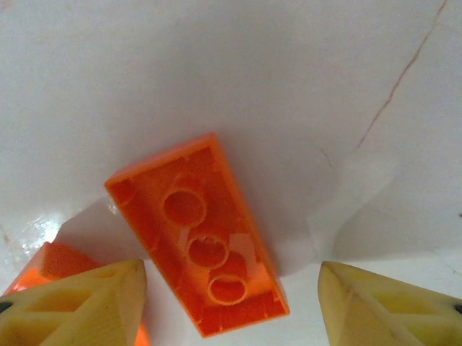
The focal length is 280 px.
Question: For the upturned red-orange brick, is its width over 50 mm?
Answer: no

